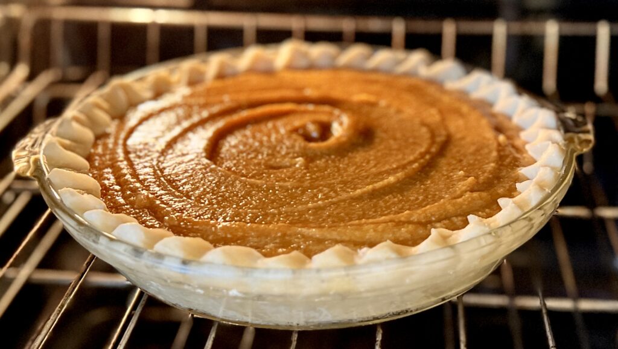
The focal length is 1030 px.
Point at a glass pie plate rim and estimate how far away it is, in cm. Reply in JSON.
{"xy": [264, 274], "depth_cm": 41.1}
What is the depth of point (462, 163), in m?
0.50
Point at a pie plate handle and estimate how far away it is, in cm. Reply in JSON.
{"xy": [30, 149], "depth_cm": 49.0}
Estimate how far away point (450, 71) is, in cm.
60.1
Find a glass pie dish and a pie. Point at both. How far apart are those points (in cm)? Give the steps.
Glass pie dish: at (303, 284), depth ~ 41.3 cm
Pie: at (306, 156), depth ~ 50.8 cm
Difference across the image ~ 5.3 cm
Depth difference = 50.8 - 41.3 = 9.5 cm
Straight-line distance = sqrt(difference across the image**2 + depth difference**2) = sqrt(5.3**2 + 9.5**2) = 10.9 cm
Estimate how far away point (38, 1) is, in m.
0.65
